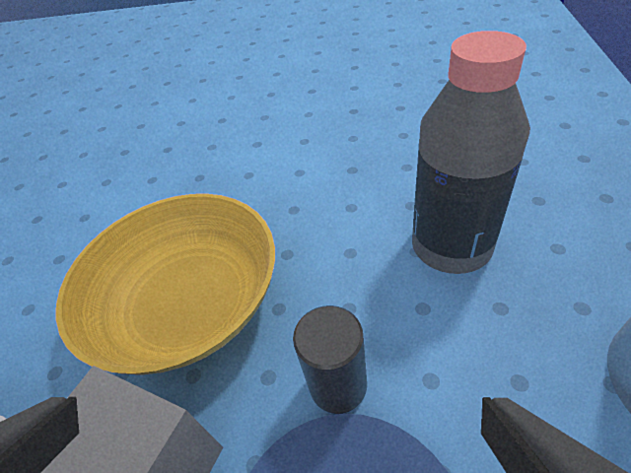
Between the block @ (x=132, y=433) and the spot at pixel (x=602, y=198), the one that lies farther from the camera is the spot at pixel (x=602, y=198).
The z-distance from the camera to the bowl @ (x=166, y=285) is 273 millimeters.
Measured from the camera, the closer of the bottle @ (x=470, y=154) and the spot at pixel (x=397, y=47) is the bottle @ (x=470, y=154).
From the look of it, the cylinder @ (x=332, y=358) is 171 millimeters from the camera.
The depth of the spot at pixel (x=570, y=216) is 274 millimeters.
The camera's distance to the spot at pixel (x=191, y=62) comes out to 507 millimeters.
